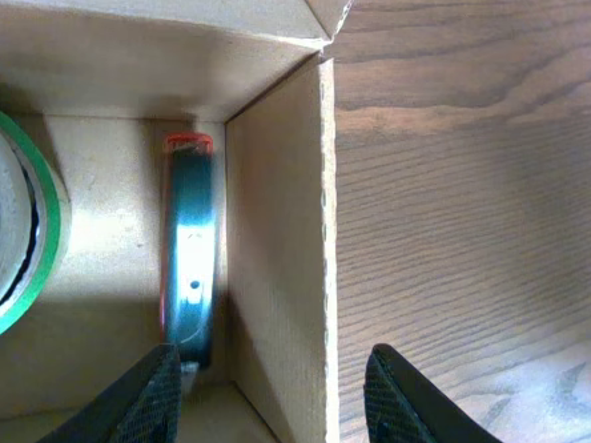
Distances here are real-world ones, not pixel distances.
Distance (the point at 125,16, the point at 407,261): 205 mm.
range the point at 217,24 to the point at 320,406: 111 mm.
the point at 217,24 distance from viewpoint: 112 mm.
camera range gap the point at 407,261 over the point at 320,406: 132 mm.
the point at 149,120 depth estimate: 194 mm.
